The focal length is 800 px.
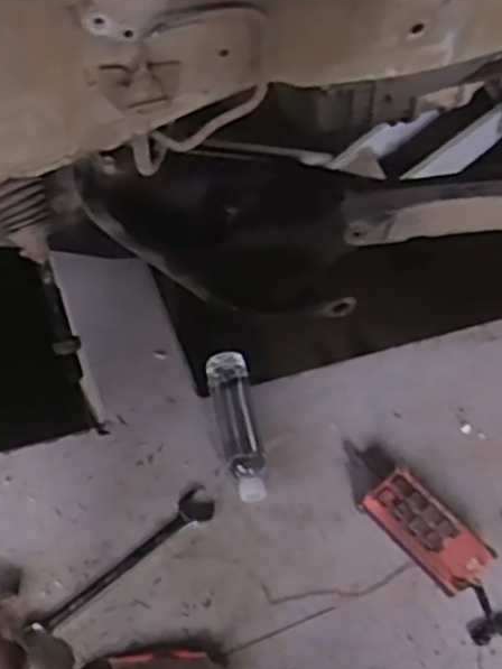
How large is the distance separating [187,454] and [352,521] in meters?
0.24

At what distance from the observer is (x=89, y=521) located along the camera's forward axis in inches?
39.76

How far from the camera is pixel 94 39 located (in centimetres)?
56.2

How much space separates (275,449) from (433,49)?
566mm

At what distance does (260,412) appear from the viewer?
42.99 inches

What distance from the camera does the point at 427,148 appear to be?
1.74 m

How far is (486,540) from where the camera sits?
1033 millimetres

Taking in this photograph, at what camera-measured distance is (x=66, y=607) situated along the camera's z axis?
36.81 inches

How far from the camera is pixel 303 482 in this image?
1.07m

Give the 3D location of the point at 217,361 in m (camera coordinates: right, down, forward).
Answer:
(-0.048, 0.041, 1.138)

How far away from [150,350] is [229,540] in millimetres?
308

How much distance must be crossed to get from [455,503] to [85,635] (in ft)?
1.69

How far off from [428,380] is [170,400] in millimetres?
369

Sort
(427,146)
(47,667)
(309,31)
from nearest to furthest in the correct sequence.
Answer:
1. (47,667)
2. (309,31)
3. (427,146)

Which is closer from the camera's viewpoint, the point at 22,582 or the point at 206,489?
the point at 22,582

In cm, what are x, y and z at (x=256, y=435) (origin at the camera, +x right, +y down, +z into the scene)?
(0.6, 13.7, 107.5)

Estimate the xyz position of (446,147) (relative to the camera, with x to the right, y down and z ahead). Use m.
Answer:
(0.385, -0.364, 1.743)

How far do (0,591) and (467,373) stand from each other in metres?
0.71

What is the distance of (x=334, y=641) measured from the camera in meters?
0.94

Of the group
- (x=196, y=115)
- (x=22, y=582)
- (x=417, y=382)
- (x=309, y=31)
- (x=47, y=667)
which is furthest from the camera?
(x=417, y=382)

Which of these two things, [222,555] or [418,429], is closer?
[222,555]

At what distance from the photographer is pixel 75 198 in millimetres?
835

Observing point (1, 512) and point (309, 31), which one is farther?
point (1, 512)
